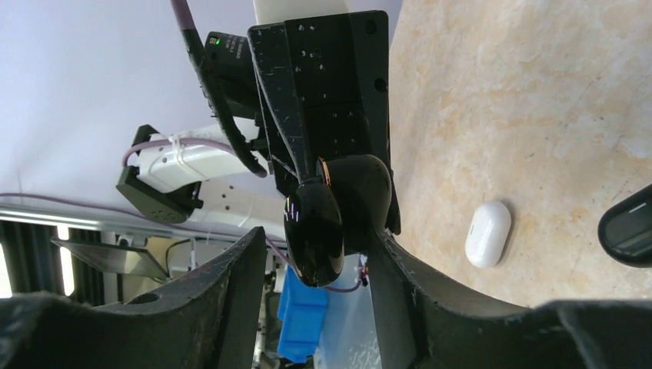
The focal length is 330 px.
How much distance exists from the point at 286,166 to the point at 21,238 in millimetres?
3469

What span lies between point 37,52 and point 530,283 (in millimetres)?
990

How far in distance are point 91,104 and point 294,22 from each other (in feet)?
2.644

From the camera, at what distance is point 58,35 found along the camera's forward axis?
27.88 inches

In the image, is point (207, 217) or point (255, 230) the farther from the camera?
point (207, 217)

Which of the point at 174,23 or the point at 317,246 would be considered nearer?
the point at 317,246

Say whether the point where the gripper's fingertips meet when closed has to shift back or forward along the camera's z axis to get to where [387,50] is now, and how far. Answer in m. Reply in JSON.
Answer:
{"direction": "forward", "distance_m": 0.035}

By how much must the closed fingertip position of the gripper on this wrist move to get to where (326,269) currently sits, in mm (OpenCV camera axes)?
(4, 11, -21)

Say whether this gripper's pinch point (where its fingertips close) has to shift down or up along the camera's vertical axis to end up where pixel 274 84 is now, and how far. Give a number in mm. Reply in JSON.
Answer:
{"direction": "up", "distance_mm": 76}

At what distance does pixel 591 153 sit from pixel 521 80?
0.115 meters

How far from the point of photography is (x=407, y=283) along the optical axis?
0.085 m

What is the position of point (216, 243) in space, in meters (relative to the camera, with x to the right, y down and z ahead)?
(-0.313, 0.161, 0.948)

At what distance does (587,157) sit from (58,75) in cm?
97.1

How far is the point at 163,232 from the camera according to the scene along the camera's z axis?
913 mm

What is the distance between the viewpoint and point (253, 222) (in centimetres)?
54.3

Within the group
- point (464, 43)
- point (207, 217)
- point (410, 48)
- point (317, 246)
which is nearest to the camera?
point (317, 246)

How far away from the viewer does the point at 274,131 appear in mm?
206

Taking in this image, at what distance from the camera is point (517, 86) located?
1.081ft

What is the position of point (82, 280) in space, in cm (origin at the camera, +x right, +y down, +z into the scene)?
(-240.7, 93.0, 324.6)

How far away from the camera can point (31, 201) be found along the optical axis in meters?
0.866

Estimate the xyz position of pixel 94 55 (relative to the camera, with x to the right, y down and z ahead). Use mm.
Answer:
(-517, -292, 731)

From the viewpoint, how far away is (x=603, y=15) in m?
0.250

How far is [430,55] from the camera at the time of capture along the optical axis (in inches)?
20.88

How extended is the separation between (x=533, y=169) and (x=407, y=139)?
29.6cm

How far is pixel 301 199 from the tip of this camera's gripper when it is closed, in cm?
2.9

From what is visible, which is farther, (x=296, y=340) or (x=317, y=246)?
(x=296, y=340)

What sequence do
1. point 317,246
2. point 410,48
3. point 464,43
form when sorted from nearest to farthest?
point 317,246 < point 464,43 < point 410,48
